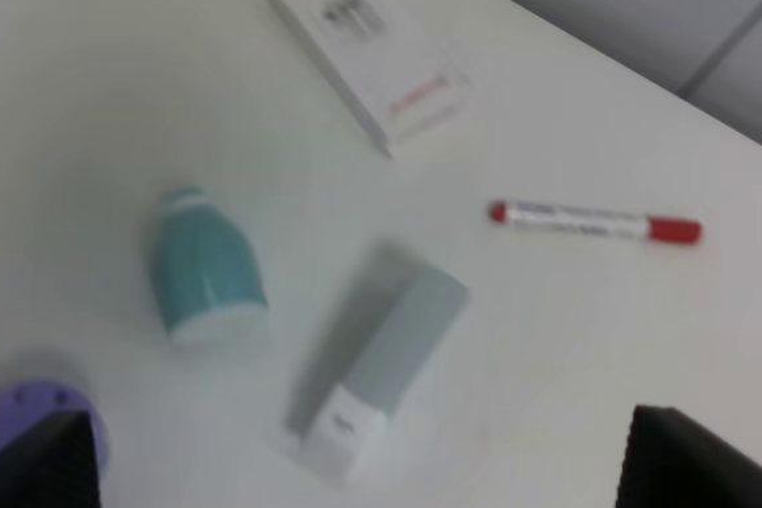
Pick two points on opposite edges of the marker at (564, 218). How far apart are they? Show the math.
Real size: about 14.5 cm
Endpoints: (489, 211), (700, 233)
Apparent size = sqrt((700 - 489)^2 + (233 - 211)^2) = 212 px
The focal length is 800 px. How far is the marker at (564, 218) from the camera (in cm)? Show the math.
Distance = focal length * real size / apparent size = 800 * 14.5 / 212 = 54.7 cm
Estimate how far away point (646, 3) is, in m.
0.608
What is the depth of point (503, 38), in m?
0.615
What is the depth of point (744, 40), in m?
0.587
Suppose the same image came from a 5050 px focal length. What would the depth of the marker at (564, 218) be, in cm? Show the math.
Distance = focal length * real size / apparent size = 5050 * 14.5 / 212 = 345.4 cm
